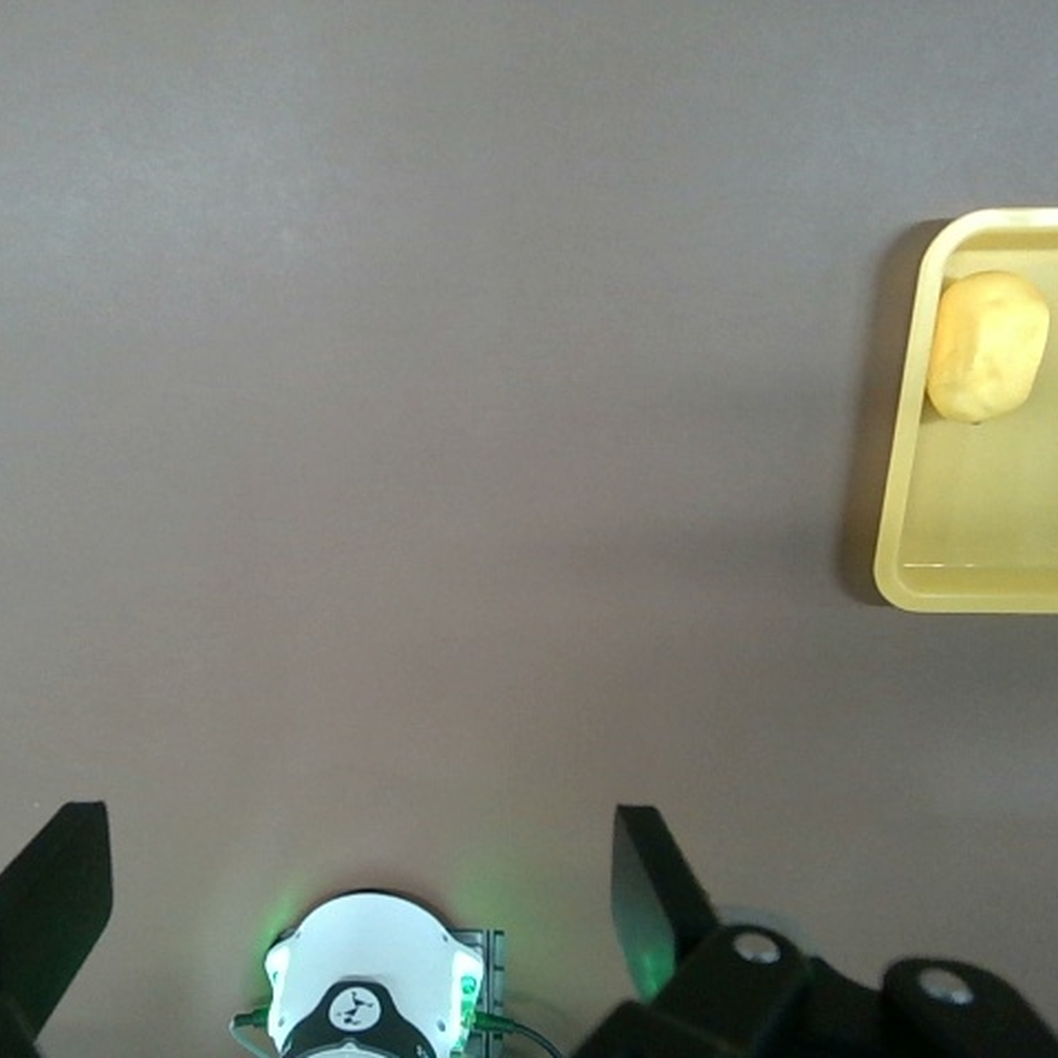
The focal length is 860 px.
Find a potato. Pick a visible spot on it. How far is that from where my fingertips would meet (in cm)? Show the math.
Where the fingertips would meet: at (363, 861), depth: about 16.4 cm
Potato: at (988, 349), depth: about 51.8 cm
Ahead = object depth - fingertip depth = 51.8 - 16.4 = 35.4 cm
Right of the fingertips: about 36.0 cm
Down from the fingertips: about -17.8 cm
Straight-line distance = sqrt(ahead^2 + right^2 + down^2) = sqrt(35.4^2 + 36.0^2 + (-17.8)^2) = 53.5 cm
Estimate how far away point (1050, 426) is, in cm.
56.5
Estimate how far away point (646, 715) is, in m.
0.647
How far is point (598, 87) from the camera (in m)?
0.528
